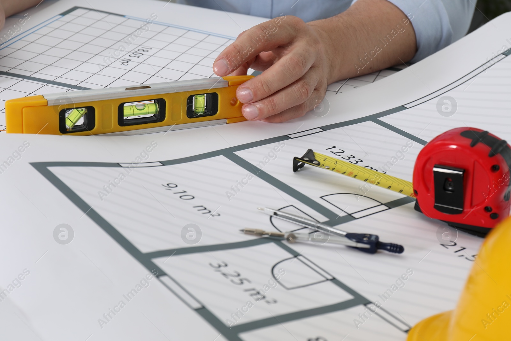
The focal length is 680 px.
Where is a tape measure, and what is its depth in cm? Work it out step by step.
Location: (354, 172)
Opposite edges: (295, 157), (412, 189)
Size in the image = √((412 - 295)² + (189 - 157)²) = 121 px
Physical size ≈ 9.5 cm
Depth = focal length × physical size / size in the image = 680 × 9.5 / 121 = 53.4 cm
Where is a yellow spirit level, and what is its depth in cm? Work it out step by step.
Location: (130, 108)
Opposite edges: (7, 118), (242, 104)
Size in the image = √((242 - 7)² + (118 - 104)²) = 235 px
Physical size ≈ 19.2 cm
Depth = focal length × physical size / size in the image = 680 × 19.2 / 235 = 55.6 cm
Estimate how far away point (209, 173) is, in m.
0.527
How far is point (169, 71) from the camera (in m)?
0.676
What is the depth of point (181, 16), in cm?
80.0
